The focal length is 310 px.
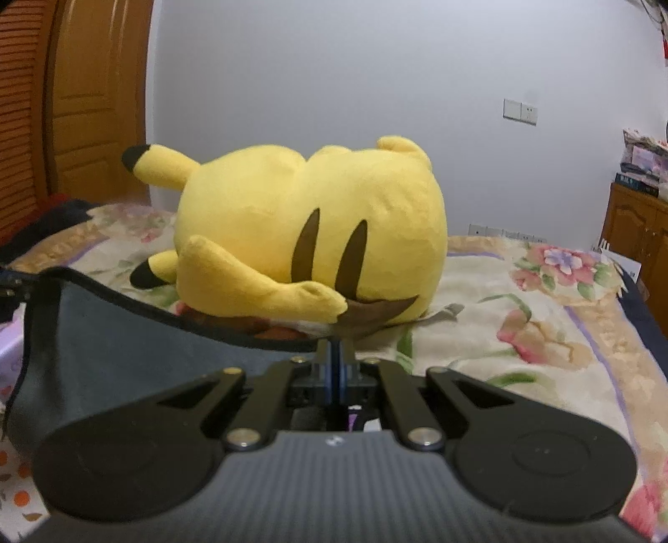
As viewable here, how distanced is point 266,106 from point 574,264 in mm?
1408

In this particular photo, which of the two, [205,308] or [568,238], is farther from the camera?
[568,238]

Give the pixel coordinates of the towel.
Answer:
(125, 346)

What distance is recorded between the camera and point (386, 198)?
0.33 m

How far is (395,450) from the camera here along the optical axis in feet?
0.17

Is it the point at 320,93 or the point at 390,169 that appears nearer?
the point at 390,169

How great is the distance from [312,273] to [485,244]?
1.486ft

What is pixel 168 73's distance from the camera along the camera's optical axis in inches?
51.30

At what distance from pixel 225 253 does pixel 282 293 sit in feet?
0.24

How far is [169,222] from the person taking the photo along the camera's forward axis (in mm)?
720

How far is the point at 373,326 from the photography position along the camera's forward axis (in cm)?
36.2

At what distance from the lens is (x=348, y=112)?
1261 millimetres

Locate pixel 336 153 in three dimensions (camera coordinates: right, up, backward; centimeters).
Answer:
(0.0, 16.6, -39.8)

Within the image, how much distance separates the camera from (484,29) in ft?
3.06

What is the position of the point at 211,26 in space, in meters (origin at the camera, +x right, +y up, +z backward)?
(-0.663, 1.324, -1.149)

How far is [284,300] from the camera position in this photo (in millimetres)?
322

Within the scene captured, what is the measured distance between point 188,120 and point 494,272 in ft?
5.43

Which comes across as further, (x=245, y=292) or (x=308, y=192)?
(x=308, y=192)
